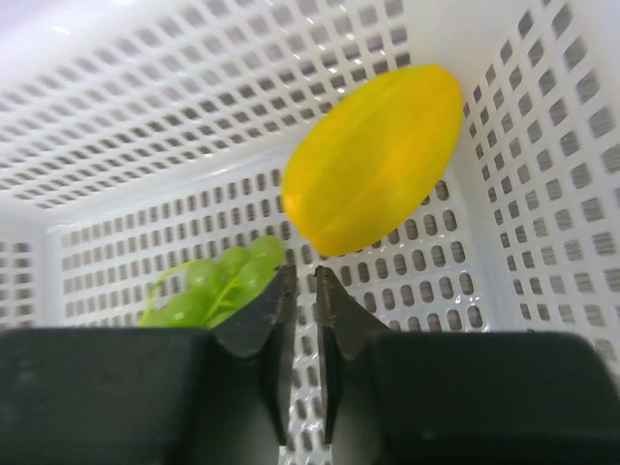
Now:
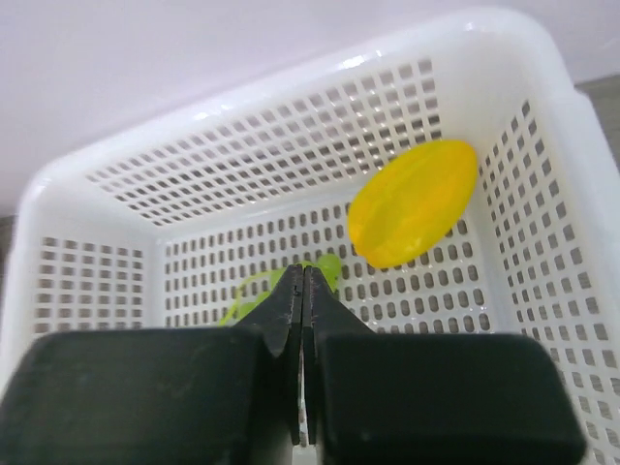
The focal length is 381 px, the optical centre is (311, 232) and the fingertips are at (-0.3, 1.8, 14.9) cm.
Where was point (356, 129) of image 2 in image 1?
[287, 55]
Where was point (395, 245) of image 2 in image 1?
[354, 219]
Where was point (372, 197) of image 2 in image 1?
[314, 154]
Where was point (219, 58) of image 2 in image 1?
out of view
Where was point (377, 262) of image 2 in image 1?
[330, 242]
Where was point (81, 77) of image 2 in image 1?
out of view
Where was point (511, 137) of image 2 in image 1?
[519, 47]
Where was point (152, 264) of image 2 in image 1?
[44, 260]
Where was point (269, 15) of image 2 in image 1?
out of view
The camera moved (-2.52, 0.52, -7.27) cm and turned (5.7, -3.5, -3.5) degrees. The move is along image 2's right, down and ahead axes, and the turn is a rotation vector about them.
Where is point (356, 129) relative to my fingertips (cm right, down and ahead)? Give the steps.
Same point in image 1: (287, 55)
Lens distortion: small
Without the rotation = (287, 55) rotated by (-5.7, 3.5, 3.5) degrees = (320, 99)
Parallax in x = 320 − 356 = -36 px
Pixels from centre = 320 − 311 = 9 px
Depth = (focal length × move right − pixels from centre × move ahead) / parallax = (381 × (-2.52) − 9 × (-7.27)) / (-36) = (-960.12 − (-65.43)) / (-36) = -894.69 / (-36) = 24.9 cm
Right of the camera = (x − centre x) × depth / focal length = (356 − 311) × 24.9 / 381 = 2.9 cm
Down from the camera = (y − centre y) × depth / focal length = (129 − 232) × 24.9 / 381 = -6.7 cm
From the fingertips = (right, down, depth) − fingertips = (2.9, -6.7, 24.9) − (-0.3, 1.8, 14.9) = (3.2, -8.5, 10.0) cm
Between the fingers? no
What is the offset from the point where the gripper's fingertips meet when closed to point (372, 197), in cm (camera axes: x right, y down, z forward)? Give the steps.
Same point in image 1: (314, 154)
Lens distortion: small
Without the rotation = (314, 154) rotated by (-5.7, 3.5, 3.5) degrees = (341, 194)
Parallax in x = 341 − 372 = -31 px
Pixels from centre = 341 − 311 = 30 px
Depth = (focal length × move right − pixels from centre × move ahead) / parallax = (381 × (-2.52) − 30 × (-7.27)) / (-31) = (-960.12 − (-218.1)) / (-31) = -742.02 / (-31) = 23.9 cm
Right of the camera = (x − centre x) × depth / focal length = (372 − 311) × 23.9 / 381 = 3.8 cm
Down from the camera = (y − centre y) × depth / focal length = (197 − 232) × 23.9 / 381 = -2.2 cm
From the fingertips = (right, down, depth) − fingertips = (3.8, -2.2, 23.9) − (-0.3, 1.8, 14.9) = (4.1, -4.0, 9.0) cm
Between the fingers? no
